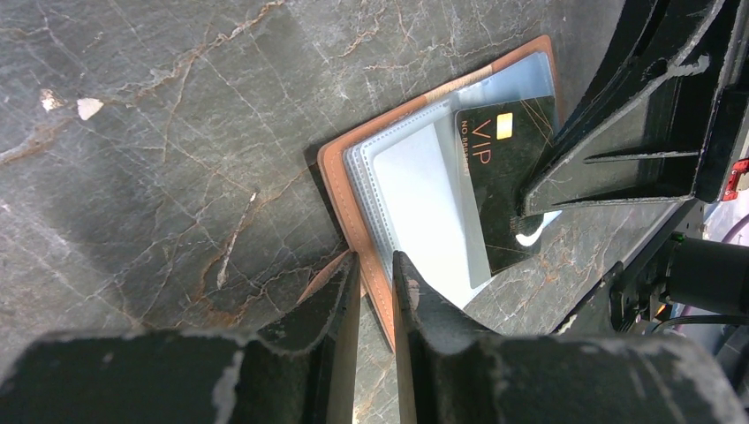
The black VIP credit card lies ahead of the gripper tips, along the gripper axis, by 61 millimeters.
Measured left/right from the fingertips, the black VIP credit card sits 60 millimeters right.
